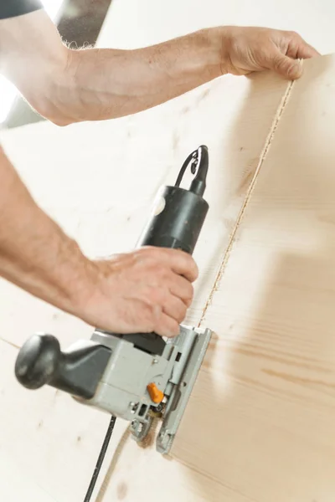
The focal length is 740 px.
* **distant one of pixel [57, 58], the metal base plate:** Pixel [57, 58]
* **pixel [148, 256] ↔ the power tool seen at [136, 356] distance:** 127 millimetres
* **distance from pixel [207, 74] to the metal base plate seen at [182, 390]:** 519 millimetres
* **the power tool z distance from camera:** 925 millimetres
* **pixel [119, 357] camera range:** 911 millimetres
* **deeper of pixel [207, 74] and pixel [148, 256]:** Pixel [207, 74]
